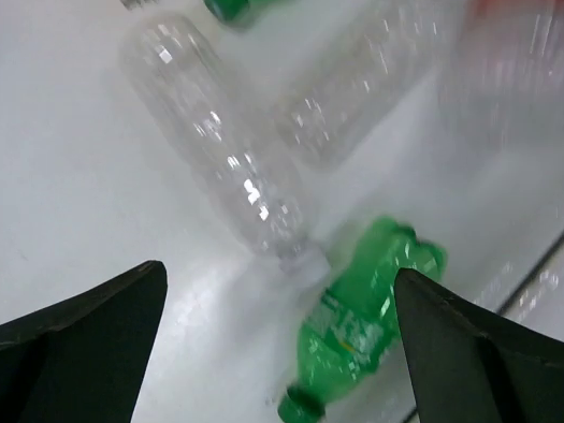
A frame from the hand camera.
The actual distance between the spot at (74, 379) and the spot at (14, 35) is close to 362 mm.
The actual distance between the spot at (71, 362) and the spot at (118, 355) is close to 24 mm.
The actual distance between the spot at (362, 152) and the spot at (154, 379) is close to 239 mm.
